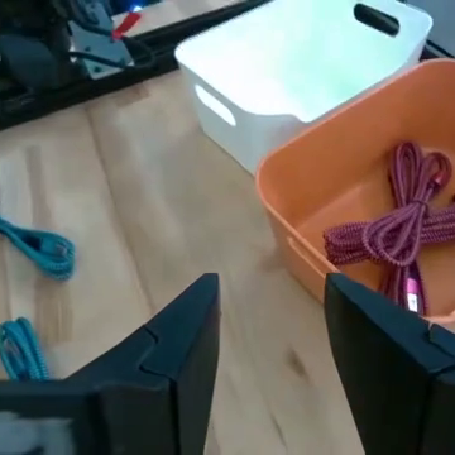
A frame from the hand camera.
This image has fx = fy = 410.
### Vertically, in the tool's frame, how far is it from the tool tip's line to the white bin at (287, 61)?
You need 6.6 cm up.

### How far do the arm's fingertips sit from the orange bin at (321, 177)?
I'd put it at 21.2 cm.

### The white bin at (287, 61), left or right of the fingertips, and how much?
Around 3.7 cm right.

